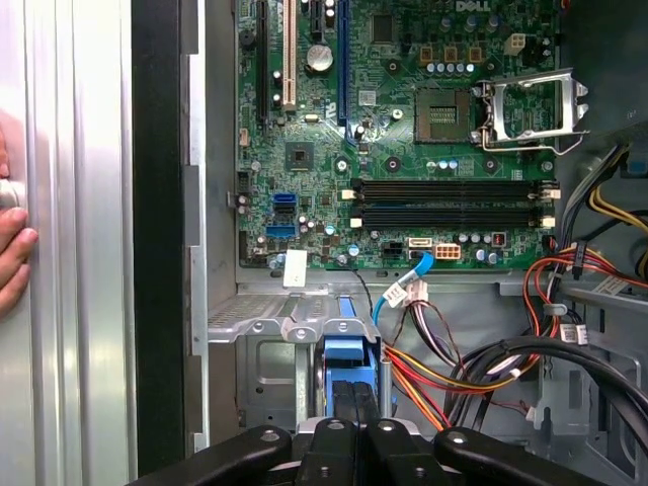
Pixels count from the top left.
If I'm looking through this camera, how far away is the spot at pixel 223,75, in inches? It's about 10.7 inches away.
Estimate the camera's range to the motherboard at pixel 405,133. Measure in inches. 12.0 inches from the camera.
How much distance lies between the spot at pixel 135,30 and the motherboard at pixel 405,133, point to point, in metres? The distance is about 0.204 metres.
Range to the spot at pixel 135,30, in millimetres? Approximately 151 millimetres.
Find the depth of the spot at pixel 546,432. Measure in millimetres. Close to 319 millimetres.
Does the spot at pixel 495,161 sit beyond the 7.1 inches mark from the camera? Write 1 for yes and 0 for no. 1
